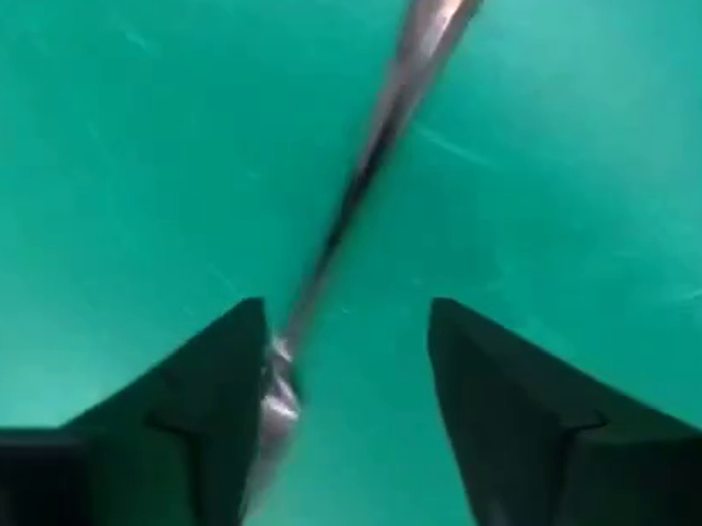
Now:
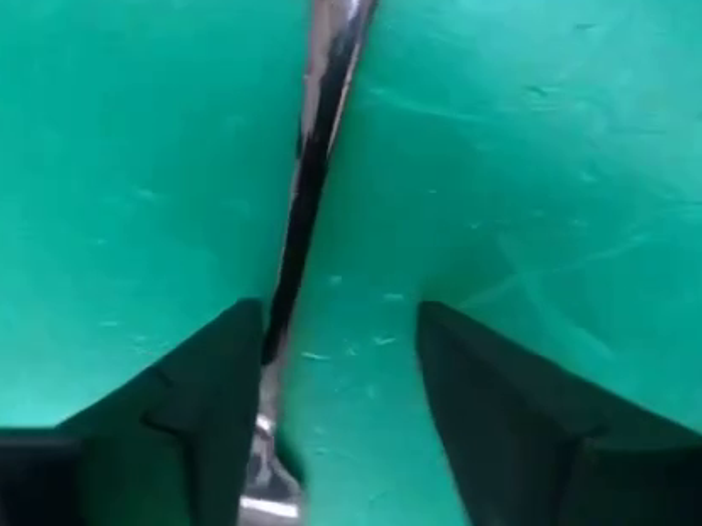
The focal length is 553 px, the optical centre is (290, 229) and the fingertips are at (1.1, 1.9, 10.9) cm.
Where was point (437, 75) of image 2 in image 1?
[474, 127]
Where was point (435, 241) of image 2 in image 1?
[447, 247]
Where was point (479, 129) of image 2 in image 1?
[493, 172]
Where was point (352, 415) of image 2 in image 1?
[359, 356]
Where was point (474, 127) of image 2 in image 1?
[490, 170]
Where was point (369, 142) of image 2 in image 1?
[408, 171]
